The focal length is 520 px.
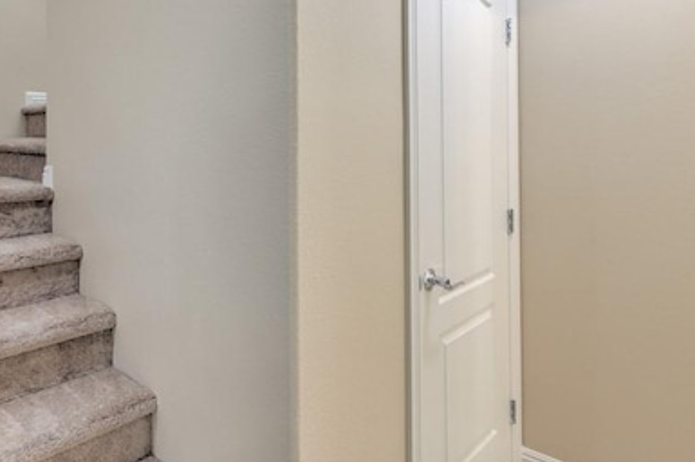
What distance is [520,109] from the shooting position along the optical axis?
2206 mm

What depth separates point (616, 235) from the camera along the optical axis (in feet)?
6.82

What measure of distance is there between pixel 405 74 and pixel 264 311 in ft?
2.48

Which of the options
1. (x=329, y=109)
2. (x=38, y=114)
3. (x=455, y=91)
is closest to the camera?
(x=329, y=109)

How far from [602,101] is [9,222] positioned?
2.25 meters

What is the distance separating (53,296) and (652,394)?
2.15m

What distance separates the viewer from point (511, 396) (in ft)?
7.49

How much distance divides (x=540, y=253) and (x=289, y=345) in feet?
4.52

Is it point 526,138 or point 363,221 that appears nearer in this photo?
point 363,221

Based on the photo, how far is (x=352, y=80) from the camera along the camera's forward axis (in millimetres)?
1297

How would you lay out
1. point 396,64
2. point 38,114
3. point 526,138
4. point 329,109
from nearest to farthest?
point 329,109 → point 396,64 → point 526,138 → point 38,114

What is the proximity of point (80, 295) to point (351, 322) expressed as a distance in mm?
1081

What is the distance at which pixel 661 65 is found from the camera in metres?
1.92

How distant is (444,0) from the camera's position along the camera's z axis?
1681 millimetres

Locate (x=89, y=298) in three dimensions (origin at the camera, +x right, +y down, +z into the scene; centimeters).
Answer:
(-92, 24, 177)

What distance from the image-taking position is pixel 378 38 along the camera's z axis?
1.37 meters

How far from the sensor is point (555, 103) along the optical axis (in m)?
2.13

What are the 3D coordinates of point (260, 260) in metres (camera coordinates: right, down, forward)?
(-0.21, 0.07, 1.23)

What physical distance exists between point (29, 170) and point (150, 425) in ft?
4.51

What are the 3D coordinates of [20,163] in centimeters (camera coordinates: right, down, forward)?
(-155, -32, 226)

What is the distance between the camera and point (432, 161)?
164 centimetres

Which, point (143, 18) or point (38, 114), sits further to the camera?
point (38, 114)

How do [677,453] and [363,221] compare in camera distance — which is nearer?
[363,221]
